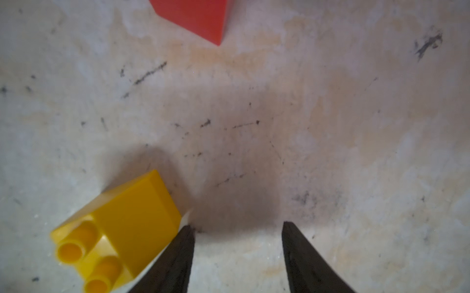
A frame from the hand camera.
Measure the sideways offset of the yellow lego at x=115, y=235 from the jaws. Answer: left: 1.9 inches
